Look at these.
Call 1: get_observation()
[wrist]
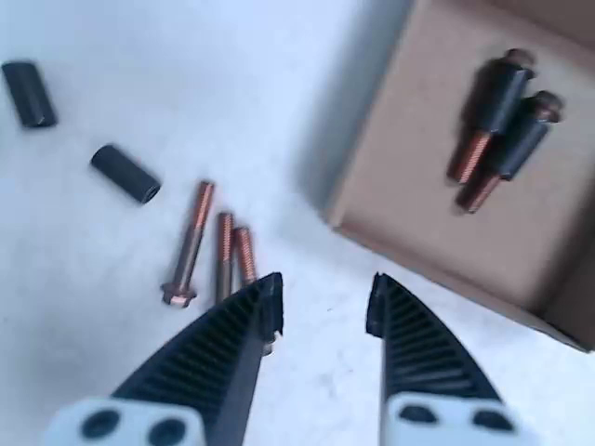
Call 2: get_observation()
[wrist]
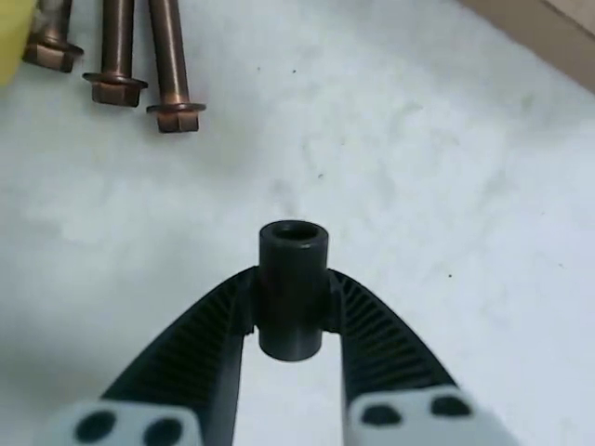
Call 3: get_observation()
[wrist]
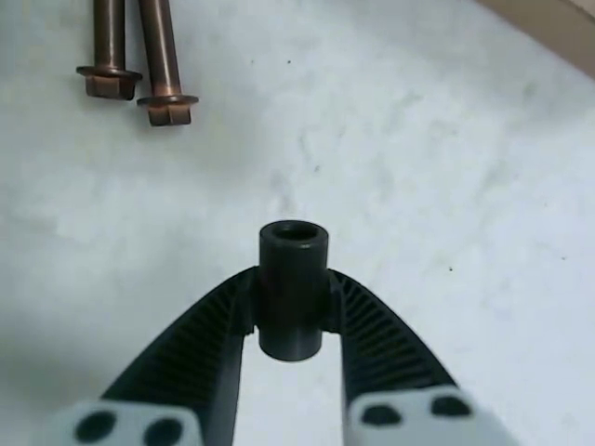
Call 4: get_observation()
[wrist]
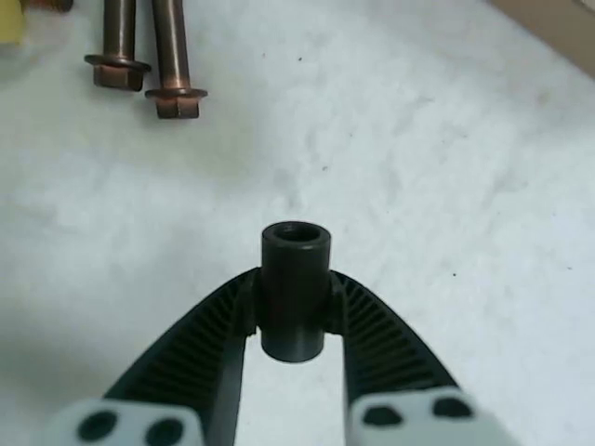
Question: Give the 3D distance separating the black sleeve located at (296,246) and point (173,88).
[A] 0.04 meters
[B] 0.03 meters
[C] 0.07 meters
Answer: [C] 0.07 meters

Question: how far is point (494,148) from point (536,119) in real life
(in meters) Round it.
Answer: 0.02 meters

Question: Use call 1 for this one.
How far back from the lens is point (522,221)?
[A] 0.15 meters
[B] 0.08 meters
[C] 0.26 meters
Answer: [C] 0.26 meters

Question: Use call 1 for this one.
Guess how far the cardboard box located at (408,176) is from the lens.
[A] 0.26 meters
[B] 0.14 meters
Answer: [A] 0.26 meters

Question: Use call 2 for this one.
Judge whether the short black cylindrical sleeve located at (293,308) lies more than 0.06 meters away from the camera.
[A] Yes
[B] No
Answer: [A] Yes

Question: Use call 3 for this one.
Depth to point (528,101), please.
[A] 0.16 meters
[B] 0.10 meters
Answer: [A] 0.16 meters

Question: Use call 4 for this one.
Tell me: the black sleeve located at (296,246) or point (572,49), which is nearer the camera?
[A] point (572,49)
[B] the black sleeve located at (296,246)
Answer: [B] the black sleeve located at (296,246)

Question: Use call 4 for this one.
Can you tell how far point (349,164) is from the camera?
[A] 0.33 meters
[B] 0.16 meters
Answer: [B] 0.16 meters

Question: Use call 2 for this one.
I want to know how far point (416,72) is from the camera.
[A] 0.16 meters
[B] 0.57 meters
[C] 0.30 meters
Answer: [A] 0.16 meters

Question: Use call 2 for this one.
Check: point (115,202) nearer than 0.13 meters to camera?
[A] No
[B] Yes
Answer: [A] No

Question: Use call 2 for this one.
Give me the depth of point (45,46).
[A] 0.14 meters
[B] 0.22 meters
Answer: [A] 0.14 meters

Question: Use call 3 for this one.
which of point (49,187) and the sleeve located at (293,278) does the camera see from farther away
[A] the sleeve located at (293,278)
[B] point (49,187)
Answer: [B] point (49,187)

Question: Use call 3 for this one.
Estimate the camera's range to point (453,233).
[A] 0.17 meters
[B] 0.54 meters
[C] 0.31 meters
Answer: [A] 0.17 meters

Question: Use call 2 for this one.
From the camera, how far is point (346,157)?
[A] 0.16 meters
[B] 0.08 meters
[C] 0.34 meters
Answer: [A] 0.16 meters

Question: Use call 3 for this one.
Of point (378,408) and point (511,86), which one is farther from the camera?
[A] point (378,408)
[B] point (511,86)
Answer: [B] point (511,86)

